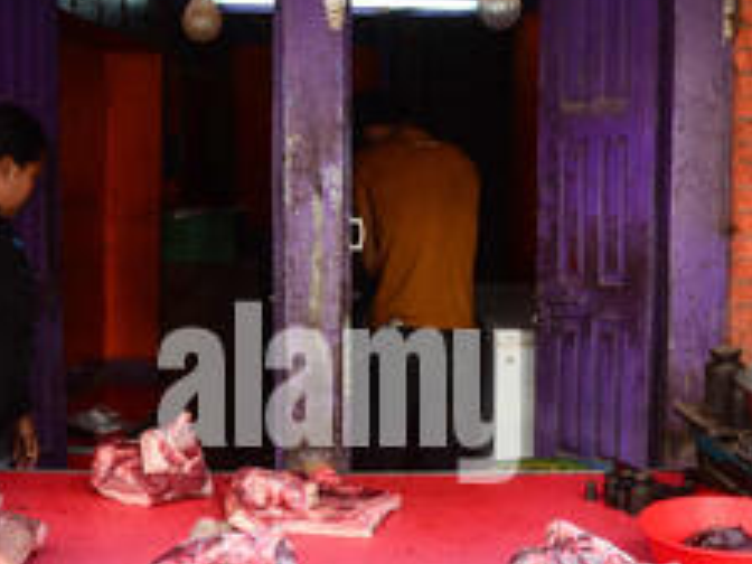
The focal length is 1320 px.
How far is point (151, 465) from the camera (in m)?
4.117
